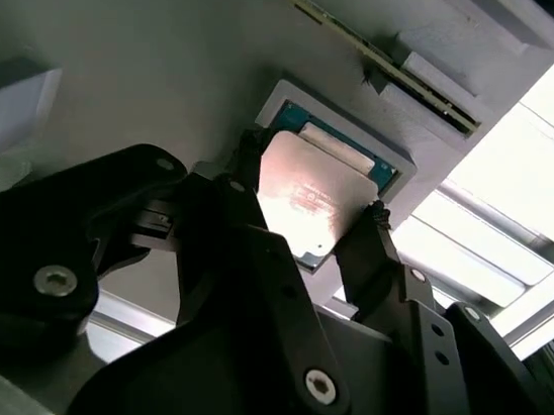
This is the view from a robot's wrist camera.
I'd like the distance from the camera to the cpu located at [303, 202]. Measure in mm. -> 145 mm
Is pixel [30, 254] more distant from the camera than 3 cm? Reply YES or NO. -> YES
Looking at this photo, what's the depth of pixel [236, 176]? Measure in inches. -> 4.5 in
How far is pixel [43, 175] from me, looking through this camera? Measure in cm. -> 16.4 cm
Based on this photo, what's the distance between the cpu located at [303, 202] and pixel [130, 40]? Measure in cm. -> 8.1 cm
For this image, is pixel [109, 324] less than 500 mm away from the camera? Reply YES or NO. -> YES
